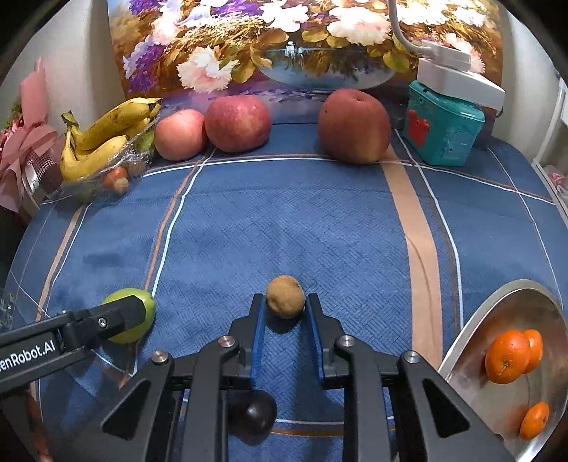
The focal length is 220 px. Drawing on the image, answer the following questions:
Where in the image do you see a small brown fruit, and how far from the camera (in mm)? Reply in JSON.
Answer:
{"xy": [285, 297], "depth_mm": 119}

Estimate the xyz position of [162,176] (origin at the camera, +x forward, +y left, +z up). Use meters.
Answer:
(0.227, 0.147, 0.083)

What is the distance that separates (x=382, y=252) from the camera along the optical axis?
14.2 cm

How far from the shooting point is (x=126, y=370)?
114 millimetres

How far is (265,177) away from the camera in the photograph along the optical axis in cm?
19.8

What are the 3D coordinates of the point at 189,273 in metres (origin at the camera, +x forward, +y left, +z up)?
(0.155, 0.072, -0.022)

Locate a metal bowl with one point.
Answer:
(503, 302)

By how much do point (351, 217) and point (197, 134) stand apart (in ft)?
0.643

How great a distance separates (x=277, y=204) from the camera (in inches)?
7.00

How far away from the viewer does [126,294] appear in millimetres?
119

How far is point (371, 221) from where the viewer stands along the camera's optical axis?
0.157m

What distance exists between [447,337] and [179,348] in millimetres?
183

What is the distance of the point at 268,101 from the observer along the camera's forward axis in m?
0.239

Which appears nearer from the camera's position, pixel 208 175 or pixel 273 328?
pixel 273 328

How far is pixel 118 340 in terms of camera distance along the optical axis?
4.42 inches

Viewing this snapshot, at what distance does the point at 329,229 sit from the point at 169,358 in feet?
0.434

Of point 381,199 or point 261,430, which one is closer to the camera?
point 261,430

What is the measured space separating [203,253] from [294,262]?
71 mm

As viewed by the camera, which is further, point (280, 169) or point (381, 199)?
point (280, 169)
